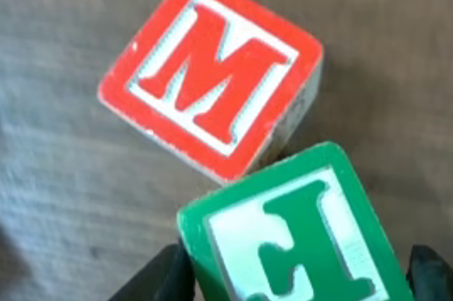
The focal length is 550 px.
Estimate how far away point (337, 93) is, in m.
0.127
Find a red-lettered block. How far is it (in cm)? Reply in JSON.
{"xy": [213, 78], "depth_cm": 9.6}
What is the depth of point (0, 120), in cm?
12.3
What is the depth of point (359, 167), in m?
0.121
